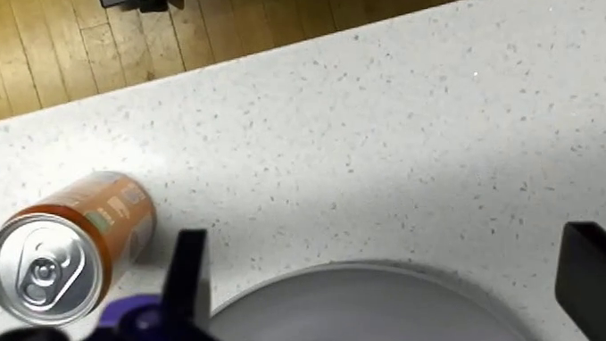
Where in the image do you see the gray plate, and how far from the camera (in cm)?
(389,328), 39.3 centimetres
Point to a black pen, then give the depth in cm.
No black pen visible
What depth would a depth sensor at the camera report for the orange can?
28.3 centimetres
